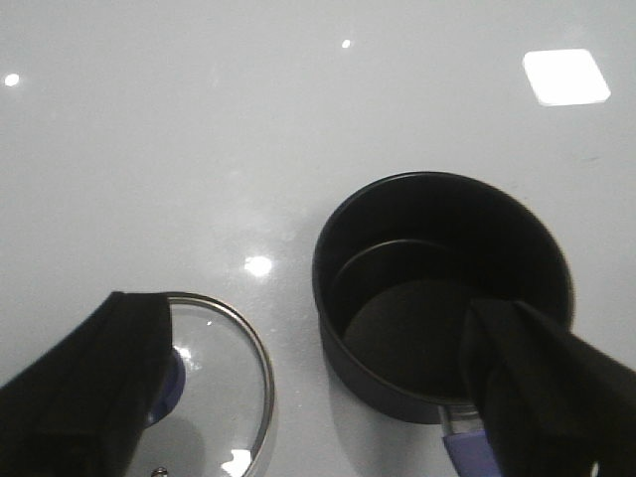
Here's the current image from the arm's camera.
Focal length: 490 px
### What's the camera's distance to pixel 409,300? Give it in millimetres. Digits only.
404

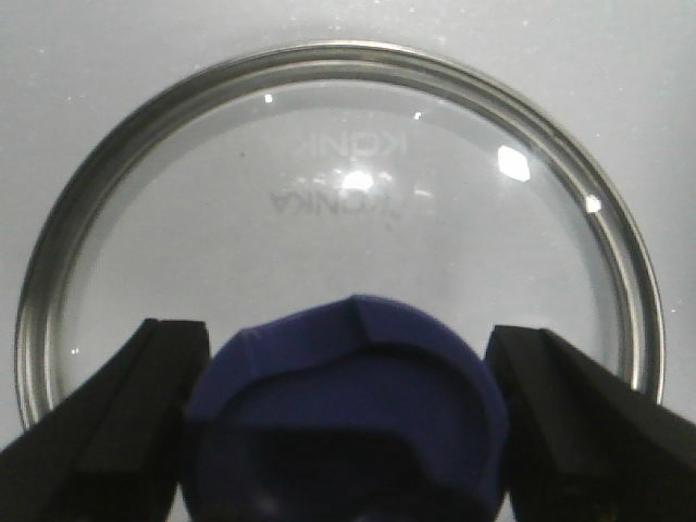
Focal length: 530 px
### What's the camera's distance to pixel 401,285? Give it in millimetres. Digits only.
158

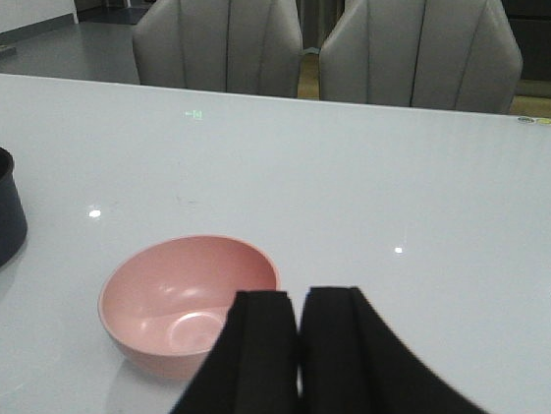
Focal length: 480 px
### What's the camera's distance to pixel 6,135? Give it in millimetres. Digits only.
757

